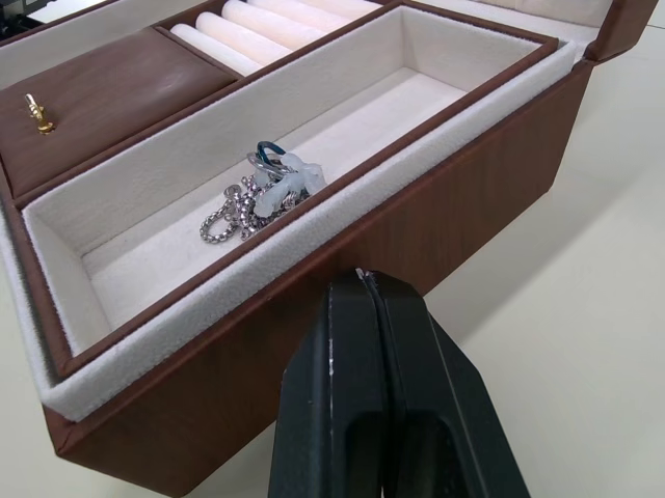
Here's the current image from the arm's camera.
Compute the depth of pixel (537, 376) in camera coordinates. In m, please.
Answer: Approximately 0.112 m
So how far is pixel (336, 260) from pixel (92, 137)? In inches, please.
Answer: Approximately 4.0 in
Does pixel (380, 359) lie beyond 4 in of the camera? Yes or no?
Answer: No
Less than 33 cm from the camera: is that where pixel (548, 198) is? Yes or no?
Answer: Yes
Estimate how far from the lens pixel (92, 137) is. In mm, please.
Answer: Approximately 135 mm
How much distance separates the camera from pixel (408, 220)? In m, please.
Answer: Approximately 0.101 m
